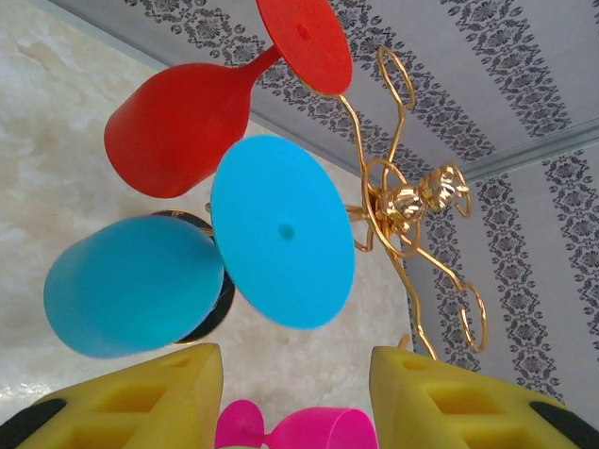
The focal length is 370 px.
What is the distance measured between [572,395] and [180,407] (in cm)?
81.8

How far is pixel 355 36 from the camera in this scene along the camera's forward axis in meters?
0.51

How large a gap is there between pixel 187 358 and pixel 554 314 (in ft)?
2.64

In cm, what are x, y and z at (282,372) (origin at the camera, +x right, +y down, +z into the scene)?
(-2.4, 20.6, 51.5)

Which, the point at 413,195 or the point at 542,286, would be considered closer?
the point at 413,195

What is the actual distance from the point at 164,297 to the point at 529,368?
76.7 cm

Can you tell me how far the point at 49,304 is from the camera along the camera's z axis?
21.1 cm

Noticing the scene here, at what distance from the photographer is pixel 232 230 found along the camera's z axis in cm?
11.9

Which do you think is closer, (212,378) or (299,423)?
(212,378)

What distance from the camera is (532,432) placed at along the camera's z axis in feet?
0.18

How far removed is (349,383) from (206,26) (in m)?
0.57

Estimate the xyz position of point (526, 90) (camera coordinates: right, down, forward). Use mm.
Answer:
(378, -224, 619)

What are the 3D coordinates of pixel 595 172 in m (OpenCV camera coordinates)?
(0.557, -0.098, 0.700)

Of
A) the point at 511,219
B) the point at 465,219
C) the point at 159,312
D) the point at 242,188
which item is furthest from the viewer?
the point at 465,219

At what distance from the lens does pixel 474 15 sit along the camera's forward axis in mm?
483

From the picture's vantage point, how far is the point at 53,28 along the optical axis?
0.40m

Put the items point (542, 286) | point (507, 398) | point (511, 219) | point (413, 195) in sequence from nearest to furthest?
point (507, 398)
point (413, 195)
point (542, 286)
point (511, 219)

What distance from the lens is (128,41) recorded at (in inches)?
19.19

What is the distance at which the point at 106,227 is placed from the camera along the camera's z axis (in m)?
0.20

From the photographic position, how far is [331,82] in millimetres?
197

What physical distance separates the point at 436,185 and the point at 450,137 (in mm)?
597

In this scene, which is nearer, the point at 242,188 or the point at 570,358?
the point at 242,188

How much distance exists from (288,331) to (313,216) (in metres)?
0.42
